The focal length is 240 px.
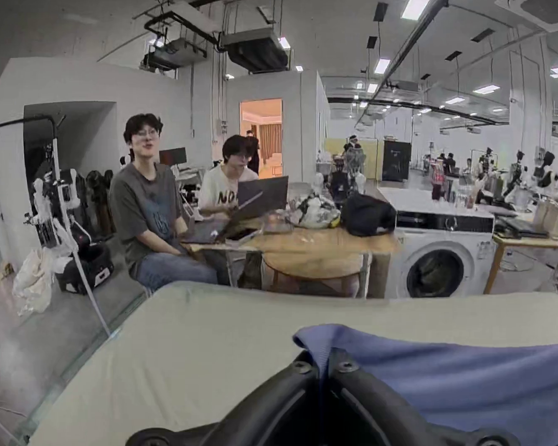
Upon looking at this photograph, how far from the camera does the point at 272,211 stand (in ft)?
4.218

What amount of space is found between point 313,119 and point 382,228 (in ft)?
17.049

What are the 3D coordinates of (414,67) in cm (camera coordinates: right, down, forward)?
(428.1, -548.3, 614.1)

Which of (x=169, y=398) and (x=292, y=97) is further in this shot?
(x=292, y=97)

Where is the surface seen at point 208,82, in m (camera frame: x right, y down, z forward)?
(-1.791, -3.361, 5.000)

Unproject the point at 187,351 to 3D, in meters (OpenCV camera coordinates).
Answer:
(-0.291, 0.377, 0.623)

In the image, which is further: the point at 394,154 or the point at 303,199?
the point at 394,154

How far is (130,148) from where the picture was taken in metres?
1.094

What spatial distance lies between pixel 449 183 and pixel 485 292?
0.723 metres

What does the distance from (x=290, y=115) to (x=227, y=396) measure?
19.457 ft

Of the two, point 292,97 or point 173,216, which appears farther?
point 292,97

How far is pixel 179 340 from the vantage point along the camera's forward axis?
66.8cm

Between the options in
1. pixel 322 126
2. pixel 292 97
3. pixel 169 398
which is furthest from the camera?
pixel 322 126

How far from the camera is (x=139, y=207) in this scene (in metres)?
1.133

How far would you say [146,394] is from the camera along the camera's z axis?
1.504ft

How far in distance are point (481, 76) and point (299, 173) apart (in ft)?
21.663

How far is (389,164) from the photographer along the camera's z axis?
6728 millimetres

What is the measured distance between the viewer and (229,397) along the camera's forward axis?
47.3 cm

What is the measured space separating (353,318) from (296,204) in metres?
0.596

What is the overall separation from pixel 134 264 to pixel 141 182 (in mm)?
432

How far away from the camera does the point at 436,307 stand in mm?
730

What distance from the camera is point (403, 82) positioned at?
6.404 metres

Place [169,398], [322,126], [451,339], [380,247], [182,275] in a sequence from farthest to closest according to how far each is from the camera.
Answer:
[322,126], [182,275], [380,247], [451,339], [169,398]
